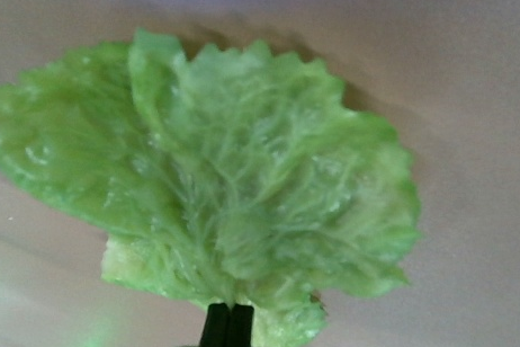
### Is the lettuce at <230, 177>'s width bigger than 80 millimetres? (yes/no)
Yes.

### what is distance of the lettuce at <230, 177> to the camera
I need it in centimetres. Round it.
The camera is separated from the lettuce at <230, 177> by 11 centimetres.

